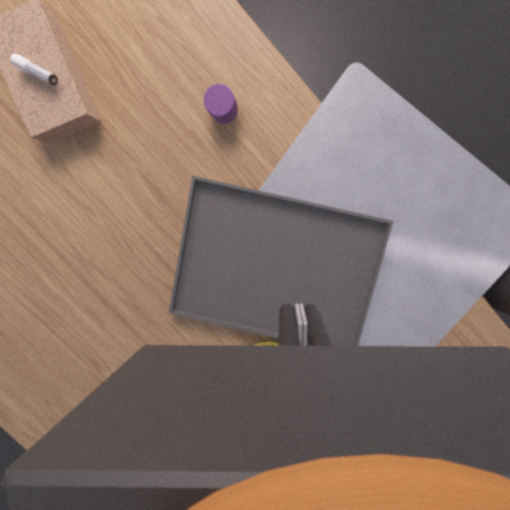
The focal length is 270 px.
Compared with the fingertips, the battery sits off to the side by 31.1 cm to the left.
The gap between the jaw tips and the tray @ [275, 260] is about 23.2 cm.
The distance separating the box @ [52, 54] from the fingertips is 45.0 cm.
